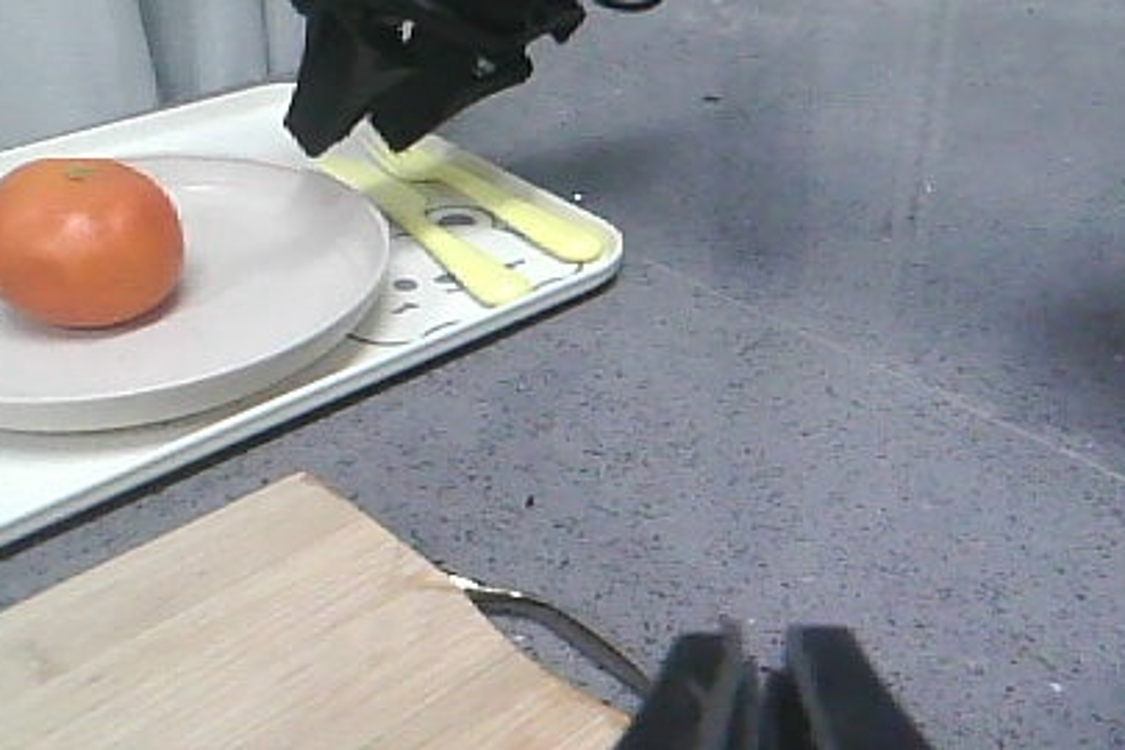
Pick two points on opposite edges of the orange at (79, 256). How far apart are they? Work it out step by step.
Actual size ~ 6.3 cm
Edge pixels: (79, 159), (79, 329)
Size in the image = 329 - 159 = 170 px
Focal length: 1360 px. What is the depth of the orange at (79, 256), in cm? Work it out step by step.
Depth = focal length * actual size / size in the image = 1360 * 6.3 / 170 = 50.4 cm
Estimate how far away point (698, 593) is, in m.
0.431
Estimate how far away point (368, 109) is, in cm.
54.9
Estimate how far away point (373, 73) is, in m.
0.532
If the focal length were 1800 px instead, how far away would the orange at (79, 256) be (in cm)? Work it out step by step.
Depth = focal length * actual size / size in the image = 1800 * 6.3 / 170 = 66.7 cm
